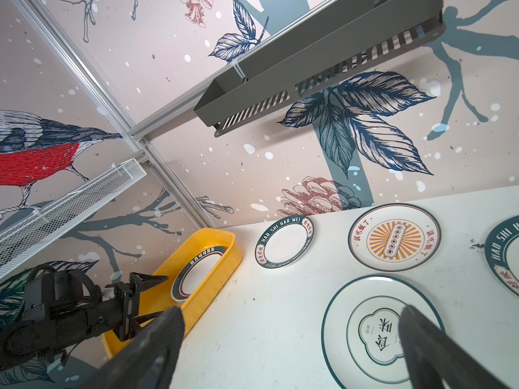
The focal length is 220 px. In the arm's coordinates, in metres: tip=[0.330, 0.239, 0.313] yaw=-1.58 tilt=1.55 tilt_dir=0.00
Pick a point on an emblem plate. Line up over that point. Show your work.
Emblem plate: at (369, 330)
Where the gripper would land: below the picture
Error right in the picture ≈ 0.006 m
Error up in the picture ≈ 0.153 m
Picture right, in the arm's axes = (cos(yaw), sin(yaw)) = (cos(-1.58), sin(-1.58)) = (-0.009, -1.000)
Picture up, in the arm's axes = (-sin(yaw), cos(yaw)) = (1.000, -0.009)
Move = error right * picture right + error up * picture up = 0.006 * (-0.009, -1.000) + 0.153 * (1.000, -0.009) = (0.153, -0.007) m
New position = tip + move = (0.330, 0.239) + (0.153, -0.007) = (0.483, 0.232) m
Distance to move = sqrt(0.153^2 + (-0.007)^2) = 0.153 m
Lined up to begin with (within 0.02 m)? 0.153 >= 0.02, so no
